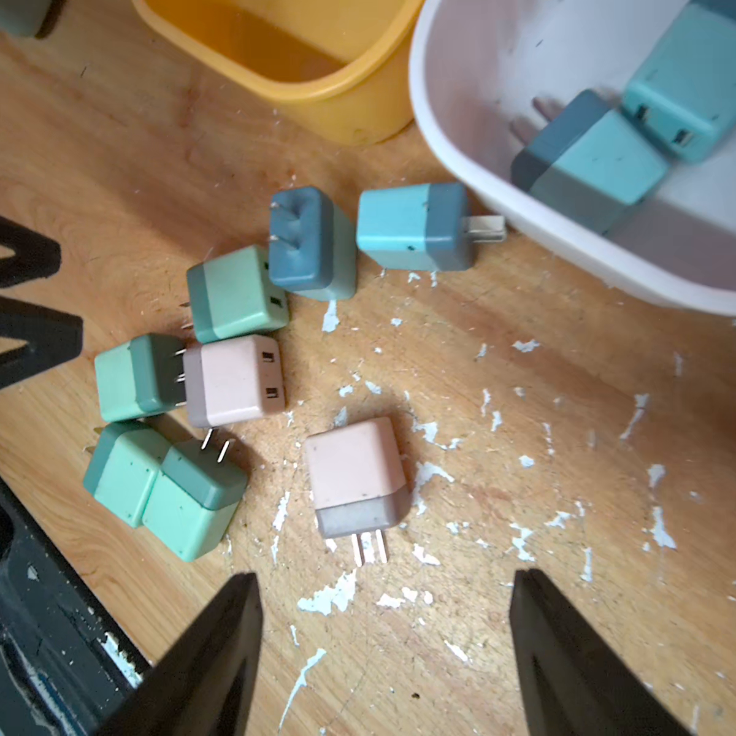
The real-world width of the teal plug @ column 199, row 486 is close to 4.5 cm.
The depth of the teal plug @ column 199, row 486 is 21.5 cm.
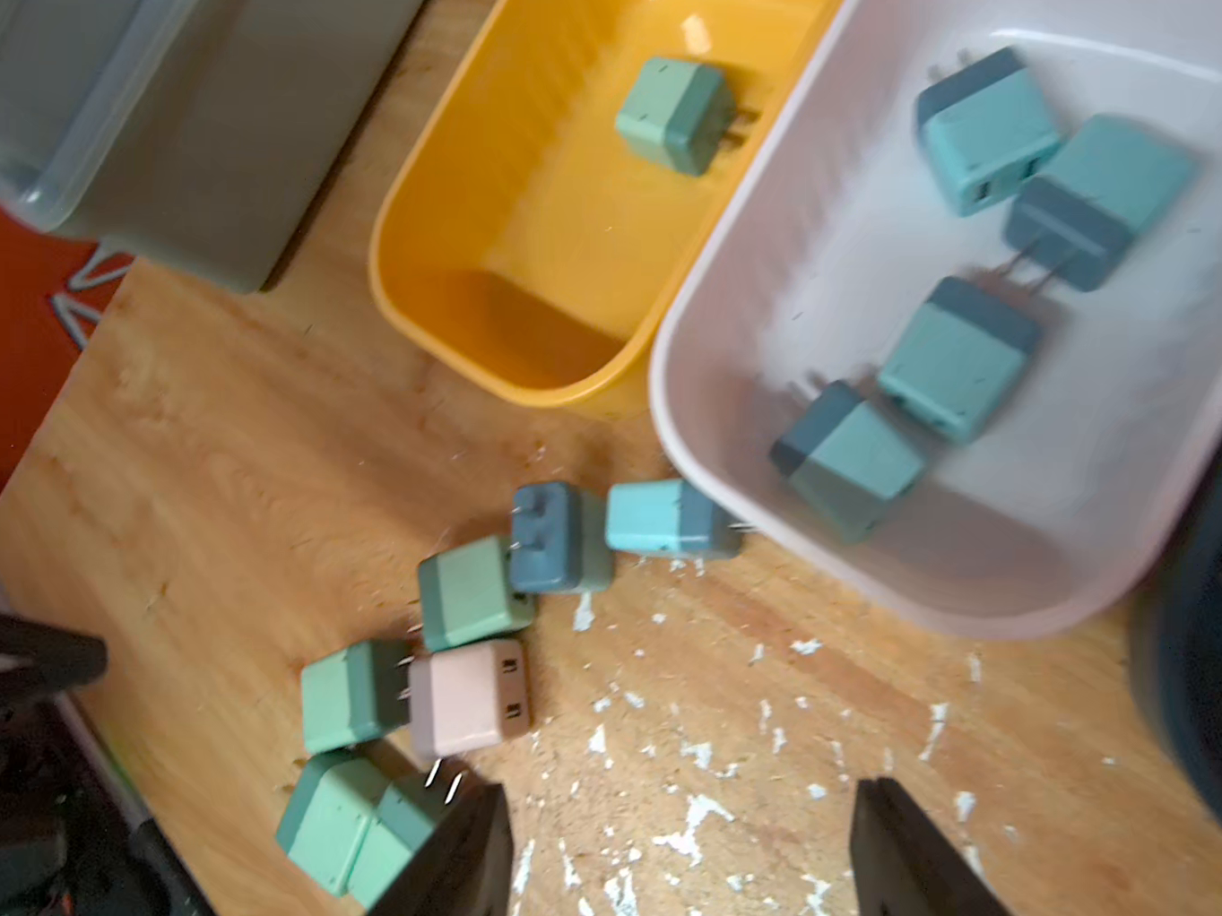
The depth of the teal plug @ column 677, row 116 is 28.5 cm.
